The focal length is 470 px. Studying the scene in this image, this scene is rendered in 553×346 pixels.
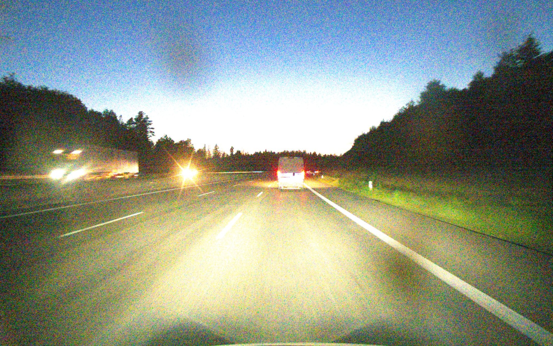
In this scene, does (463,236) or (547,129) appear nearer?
(463,236)

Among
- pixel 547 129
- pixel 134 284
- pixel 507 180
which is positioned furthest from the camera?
pixel 547 129

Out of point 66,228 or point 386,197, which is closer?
point 66,228

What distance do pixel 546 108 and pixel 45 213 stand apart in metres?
26.4

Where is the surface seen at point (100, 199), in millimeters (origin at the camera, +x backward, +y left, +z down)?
(-23217, 9021, 1411)

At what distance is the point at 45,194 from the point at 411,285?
17685 millimetres

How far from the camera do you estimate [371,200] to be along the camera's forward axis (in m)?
25.2

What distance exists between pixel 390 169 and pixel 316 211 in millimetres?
29104

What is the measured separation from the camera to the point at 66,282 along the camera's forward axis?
20.7ft

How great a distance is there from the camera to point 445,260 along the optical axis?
8.25m

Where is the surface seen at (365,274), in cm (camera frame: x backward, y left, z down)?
(-705, -129, 151)

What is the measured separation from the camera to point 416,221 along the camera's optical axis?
14.7m

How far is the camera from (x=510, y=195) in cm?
1702

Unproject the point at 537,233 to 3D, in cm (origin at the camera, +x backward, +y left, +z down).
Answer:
(-1067, -589, 137)

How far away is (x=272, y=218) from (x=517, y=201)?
7445mm

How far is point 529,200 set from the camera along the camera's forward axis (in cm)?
1475

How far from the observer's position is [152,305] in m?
5.38

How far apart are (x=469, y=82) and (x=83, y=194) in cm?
6490

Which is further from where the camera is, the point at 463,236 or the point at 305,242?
the point at 463,236

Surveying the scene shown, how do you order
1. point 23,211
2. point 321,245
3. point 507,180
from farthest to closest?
point 507,180
point 23,211
point 321,245

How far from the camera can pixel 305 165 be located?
1325 inches

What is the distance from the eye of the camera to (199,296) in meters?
5.69

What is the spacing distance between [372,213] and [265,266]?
10475 mm
